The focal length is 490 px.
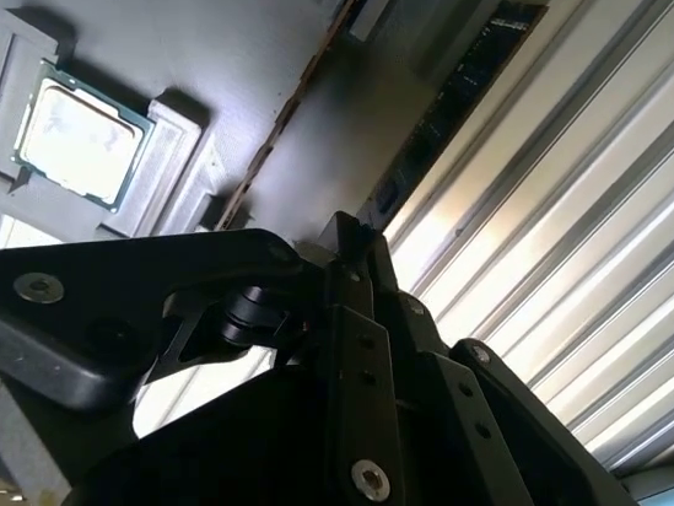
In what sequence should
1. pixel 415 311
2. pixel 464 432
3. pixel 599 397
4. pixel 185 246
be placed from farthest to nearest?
pixel 599 397 → pixel 415 311 → pixel 185 246 → pixel 464 432

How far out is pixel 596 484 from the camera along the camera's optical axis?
0.268 feet

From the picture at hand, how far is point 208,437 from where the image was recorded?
68 millimetres

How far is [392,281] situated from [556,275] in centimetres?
10.7

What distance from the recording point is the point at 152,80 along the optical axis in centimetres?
15.8

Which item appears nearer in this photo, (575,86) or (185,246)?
(185,246)

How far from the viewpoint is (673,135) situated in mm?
177

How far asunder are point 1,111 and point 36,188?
2.9 cm

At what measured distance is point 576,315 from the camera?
0.215 meters

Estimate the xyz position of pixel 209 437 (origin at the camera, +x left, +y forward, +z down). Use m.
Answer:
(0.018, 0.068, 0.026)

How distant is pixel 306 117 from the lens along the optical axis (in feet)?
0.536

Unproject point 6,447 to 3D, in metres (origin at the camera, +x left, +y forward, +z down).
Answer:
(0.047, 0.067, 0.028)

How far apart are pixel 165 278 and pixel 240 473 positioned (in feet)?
0.125

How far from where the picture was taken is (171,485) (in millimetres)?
60

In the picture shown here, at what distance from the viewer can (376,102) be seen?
0.163 metres

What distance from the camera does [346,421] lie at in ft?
0.224

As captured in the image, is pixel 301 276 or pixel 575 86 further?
pixel 575 86

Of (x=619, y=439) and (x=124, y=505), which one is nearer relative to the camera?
(x=124, y=505)

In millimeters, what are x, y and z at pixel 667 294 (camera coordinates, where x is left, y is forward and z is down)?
(-144, 210, 18)

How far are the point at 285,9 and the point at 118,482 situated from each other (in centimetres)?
13.7

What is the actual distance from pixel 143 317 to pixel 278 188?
104mm

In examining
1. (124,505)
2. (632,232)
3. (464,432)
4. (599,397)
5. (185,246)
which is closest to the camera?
(124,505)
